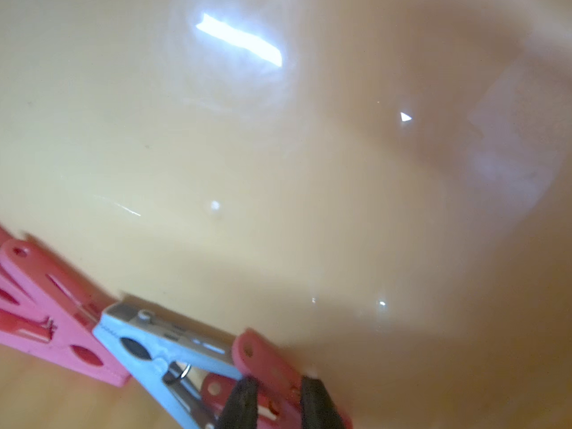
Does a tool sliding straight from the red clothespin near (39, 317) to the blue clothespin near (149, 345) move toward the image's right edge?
yes

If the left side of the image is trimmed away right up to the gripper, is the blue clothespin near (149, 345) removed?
yes

